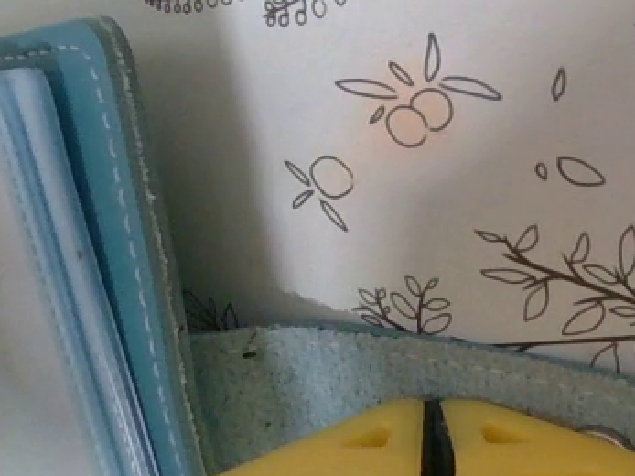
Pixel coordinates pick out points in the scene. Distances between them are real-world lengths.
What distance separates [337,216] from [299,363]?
0.81 inches

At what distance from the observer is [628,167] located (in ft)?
0.229

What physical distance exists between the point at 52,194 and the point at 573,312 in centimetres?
6.2

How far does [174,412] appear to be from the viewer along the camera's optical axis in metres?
0.096

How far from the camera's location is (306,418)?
0.100 metres

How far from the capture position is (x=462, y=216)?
3.23 inches

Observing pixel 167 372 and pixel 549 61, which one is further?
pixel 167 372

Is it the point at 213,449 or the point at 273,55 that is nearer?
the point at 273,55

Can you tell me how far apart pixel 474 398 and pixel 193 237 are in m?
0.045

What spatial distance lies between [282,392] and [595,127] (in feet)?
0.181

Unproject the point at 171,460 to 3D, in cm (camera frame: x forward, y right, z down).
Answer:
(10.0, -1.8, 2.8)

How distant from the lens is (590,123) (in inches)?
2.76

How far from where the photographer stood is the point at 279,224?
0.316ft

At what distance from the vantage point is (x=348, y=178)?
8.8 centimetres

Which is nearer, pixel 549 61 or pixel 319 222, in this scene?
pixel 549 61

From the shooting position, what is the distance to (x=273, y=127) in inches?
3.59

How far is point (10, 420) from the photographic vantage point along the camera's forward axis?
11.1cm

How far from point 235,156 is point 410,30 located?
31 millimetres

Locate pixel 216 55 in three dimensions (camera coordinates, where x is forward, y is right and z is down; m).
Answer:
(0.091, -0.013, -0.023)

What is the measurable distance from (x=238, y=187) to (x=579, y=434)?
52mm

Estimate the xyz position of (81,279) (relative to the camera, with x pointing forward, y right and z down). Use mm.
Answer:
(92, -28, 5)
